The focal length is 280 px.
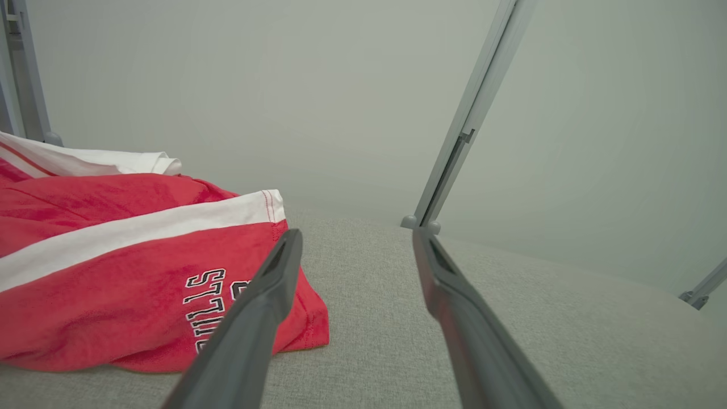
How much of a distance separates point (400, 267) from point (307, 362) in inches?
6.45

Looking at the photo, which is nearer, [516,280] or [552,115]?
[516,280]

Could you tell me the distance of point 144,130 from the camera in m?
0.651

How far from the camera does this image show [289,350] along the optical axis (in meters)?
0.208

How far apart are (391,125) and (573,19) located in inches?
16.91

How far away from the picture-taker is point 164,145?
66.9cm

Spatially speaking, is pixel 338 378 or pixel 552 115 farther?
pixel 552 115

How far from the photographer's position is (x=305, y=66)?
0.592m

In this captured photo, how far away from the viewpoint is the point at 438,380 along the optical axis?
0.217 meters

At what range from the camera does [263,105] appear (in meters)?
0.629

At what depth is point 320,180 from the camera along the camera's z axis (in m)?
0.720

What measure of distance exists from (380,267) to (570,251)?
79.5cm

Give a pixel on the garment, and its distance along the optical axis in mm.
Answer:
(114, 272), 179 mm

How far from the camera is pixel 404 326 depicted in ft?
0.839

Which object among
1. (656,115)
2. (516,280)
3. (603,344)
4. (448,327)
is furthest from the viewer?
(656,115)

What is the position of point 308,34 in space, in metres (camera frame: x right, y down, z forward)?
(-0.112, -0.377, 0.562)

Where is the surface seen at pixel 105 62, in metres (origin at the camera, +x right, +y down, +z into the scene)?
(-0.564, -0.341, 0.576)

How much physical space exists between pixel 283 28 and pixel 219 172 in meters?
0.372
